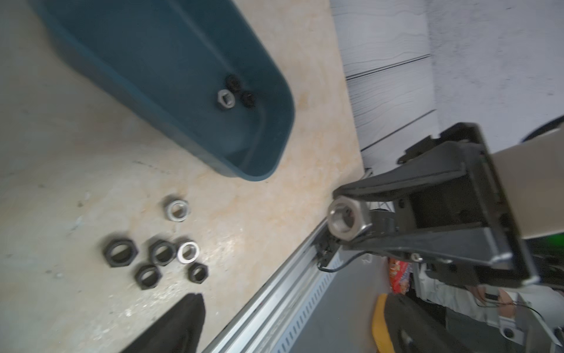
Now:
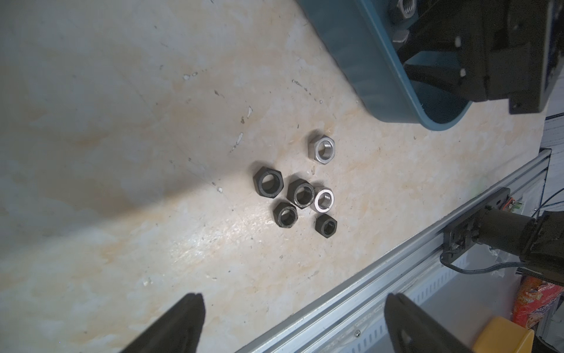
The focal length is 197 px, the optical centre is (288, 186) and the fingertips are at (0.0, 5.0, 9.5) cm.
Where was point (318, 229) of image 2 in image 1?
[190, 278]
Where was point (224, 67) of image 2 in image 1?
[48, 163]
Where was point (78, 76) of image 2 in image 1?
out of view
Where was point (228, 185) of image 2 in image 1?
[69, 268]
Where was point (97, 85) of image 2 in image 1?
out of view
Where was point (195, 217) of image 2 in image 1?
[24, 314]
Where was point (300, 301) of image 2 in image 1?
out of view
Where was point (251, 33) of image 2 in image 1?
[80, 132]
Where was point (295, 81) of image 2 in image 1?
[138, 162]
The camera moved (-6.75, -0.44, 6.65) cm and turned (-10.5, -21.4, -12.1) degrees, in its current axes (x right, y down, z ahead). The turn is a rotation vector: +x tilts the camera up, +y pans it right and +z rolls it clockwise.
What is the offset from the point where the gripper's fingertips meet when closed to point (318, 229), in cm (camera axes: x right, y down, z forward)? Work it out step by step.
In image 1: (190, 278)
Lens distortion: small
With the camera's turn undone = (190, 278) rotated by (10.5, 21.4, 12.1) degrees = (263, 218)
Parallax in x = 263 - 318 = -55 px
Pixels from centre = 263 - 288 = -25 px
Depth = (focal length * move right - pixels from centre * move ahead) / parallax = (197 * (-6.75) - (-25) * 6.65) / (-55) = (-1329.75 - (-166.25)) / (-55) = -1163.5 / (-55) = 21.2 cm
Right of the camera ~ 3.2 cm
Down from the camera ~ 4.2 cm
From the fingertips = (right, down, depth) - fingertips = (3.2, 4.2, 21.2) - (0.0, 5.0, 9.5) = (3.2, -0.8, 11.7) cm
If I closed now, would that point be between the fingertips? no
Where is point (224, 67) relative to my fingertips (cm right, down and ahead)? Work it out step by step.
In image 1: (48, 163)
Lens distortion: small
With the camera's turn undone = (48, 163) rotated by (10.5, 21.4, 12.1) degrees = (181, 105)
Parallax in x = 181 - 224 = -43 px
Pixels from centre = 181 - 288 = -107 px
Depth = (focal length * move right - pixels from centre * move ahead) / parallax = (197 * (-6.75) - (-107) * 6.65) / (-43) = (-1329.75 - (-711.55)) / (-43) = -618.2 / (-43) = 14.4 cm
Right of the camera ~ -4.7 cm
Down from the camera ~ -8.1 cm
From the fingertips = (right, down, depth) - fingertips = (-4.7, -8.1, 14.4) - (0.0, 5.0, 9.5) = (-4.7, -13.1, 4.9) cm
If I closed now, would that point be between the fingertips? no
